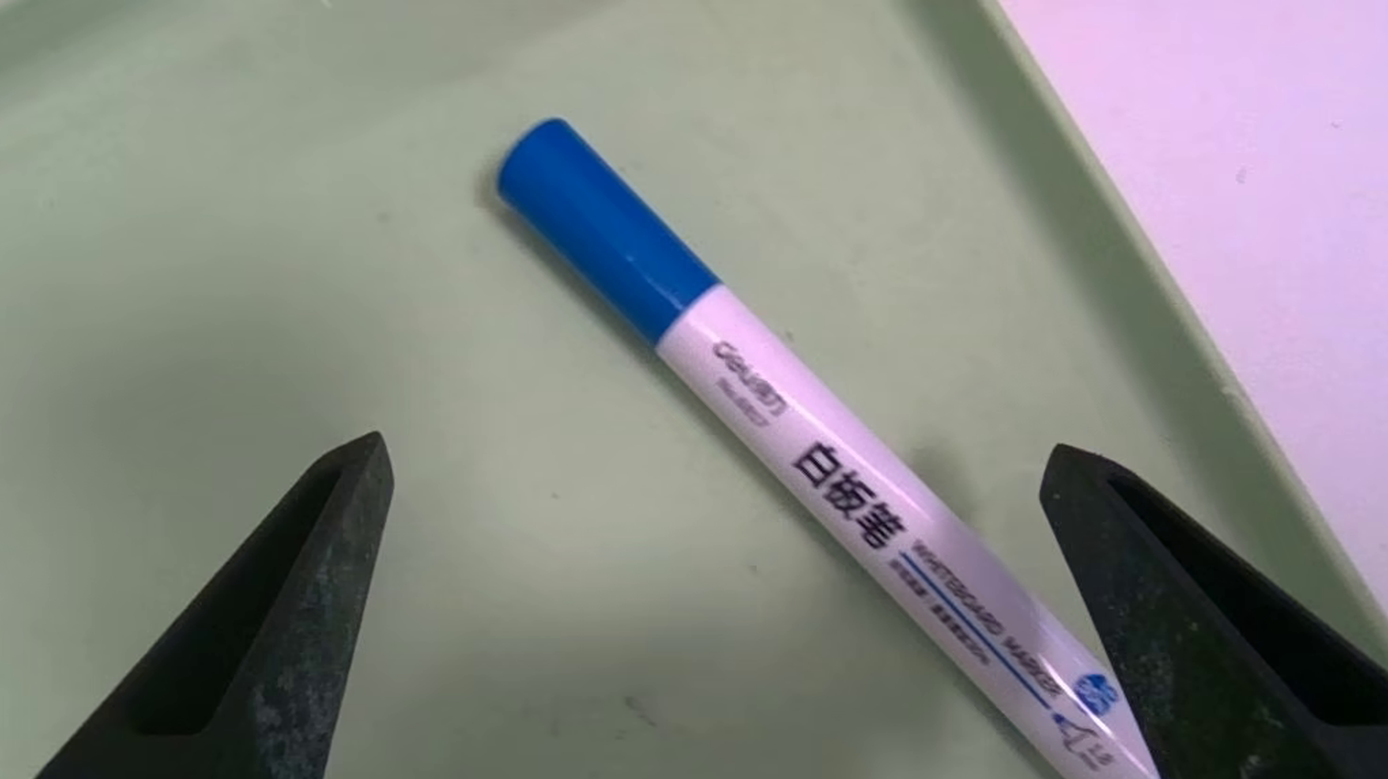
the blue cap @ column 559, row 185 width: 1.5 cm
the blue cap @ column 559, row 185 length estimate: 3.7 cm
